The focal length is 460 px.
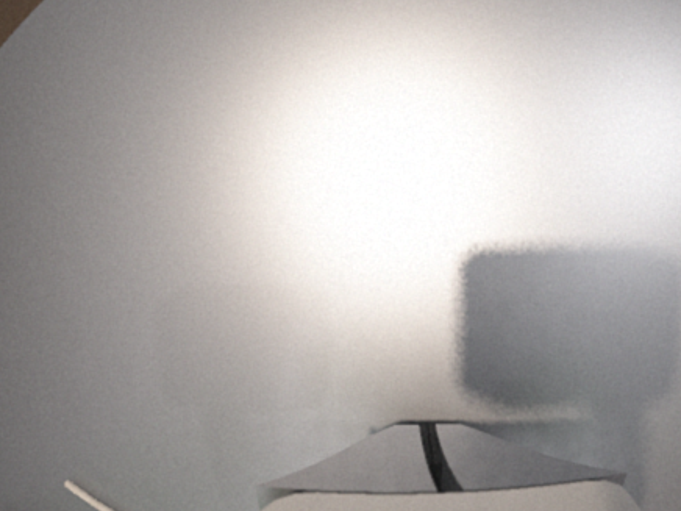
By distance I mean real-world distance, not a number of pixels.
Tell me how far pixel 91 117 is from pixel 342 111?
0.094 meters

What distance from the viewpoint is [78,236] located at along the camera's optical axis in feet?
0.479

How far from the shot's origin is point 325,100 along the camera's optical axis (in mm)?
120

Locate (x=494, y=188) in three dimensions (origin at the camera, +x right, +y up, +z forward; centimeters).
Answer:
(3.8, 1.7, 10.9)

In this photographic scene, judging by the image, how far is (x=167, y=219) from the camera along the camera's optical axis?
0.134m

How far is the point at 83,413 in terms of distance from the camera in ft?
0.494

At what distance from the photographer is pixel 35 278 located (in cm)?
15.4

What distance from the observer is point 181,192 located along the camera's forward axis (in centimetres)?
13.3

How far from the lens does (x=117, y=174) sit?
14.0 cm

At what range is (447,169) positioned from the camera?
112 mm

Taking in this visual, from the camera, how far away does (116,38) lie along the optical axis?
0.458ft

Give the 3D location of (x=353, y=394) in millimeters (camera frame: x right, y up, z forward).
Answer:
(3, -38, 121)

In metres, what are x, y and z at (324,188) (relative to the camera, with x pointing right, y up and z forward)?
(-0.004, 0.018, 0.121)

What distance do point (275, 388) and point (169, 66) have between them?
0.106 meters
